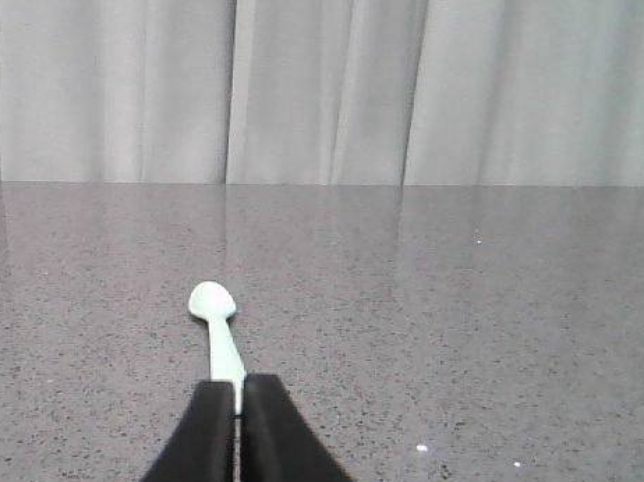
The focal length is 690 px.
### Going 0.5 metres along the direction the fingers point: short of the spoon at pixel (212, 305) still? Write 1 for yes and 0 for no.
0

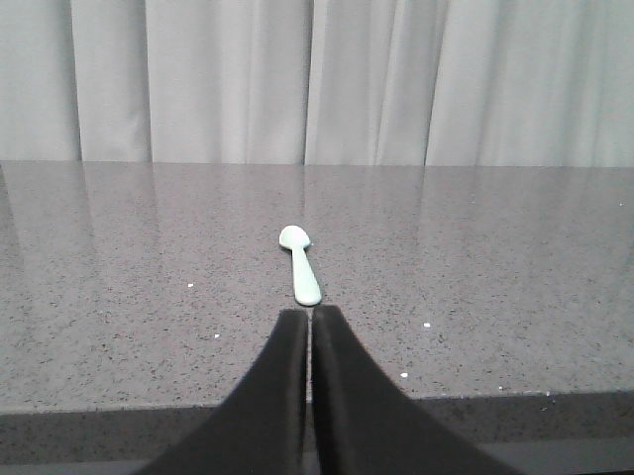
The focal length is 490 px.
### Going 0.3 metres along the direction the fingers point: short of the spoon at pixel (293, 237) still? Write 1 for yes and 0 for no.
1

